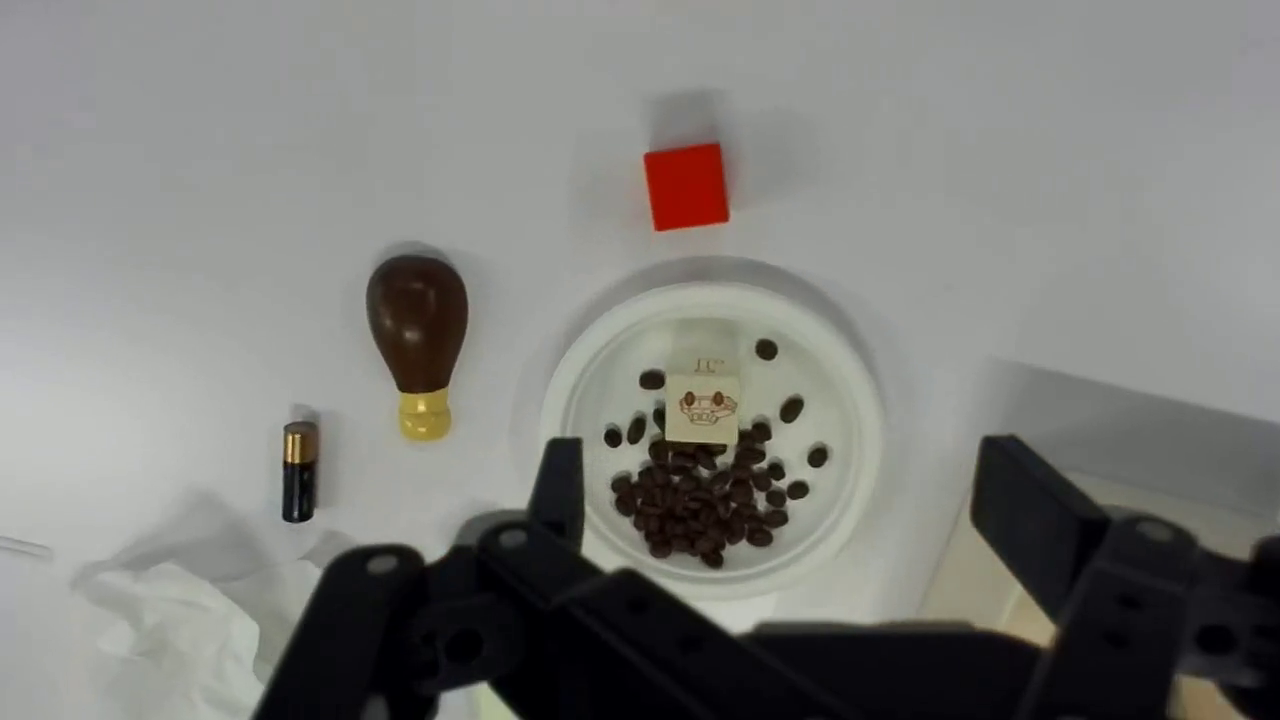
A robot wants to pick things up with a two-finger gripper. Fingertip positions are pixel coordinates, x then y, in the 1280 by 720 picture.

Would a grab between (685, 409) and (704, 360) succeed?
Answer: No

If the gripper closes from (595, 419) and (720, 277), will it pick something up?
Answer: No

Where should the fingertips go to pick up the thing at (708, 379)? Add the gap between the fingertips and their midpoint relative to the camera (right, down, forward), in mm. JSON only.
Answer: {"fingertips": [[647, 379], [764, 384]], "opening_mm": 50, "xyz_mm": [26, 8, 317]}

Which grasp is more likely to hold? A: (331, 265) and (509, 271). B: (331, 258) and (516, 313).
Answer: B

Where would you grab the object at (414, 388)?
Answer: [[336, 326], [510, 339]]

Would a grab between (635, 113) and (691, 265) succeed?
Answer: Yes

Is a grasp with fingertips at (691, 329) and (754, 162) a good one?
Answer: No

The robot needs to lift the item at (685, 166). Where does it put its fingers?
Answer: [[626, 192], [752, 176]]

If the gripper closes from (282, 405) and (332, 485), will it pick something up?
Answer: No

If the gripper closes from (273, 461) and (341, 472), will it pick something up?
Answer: Yes

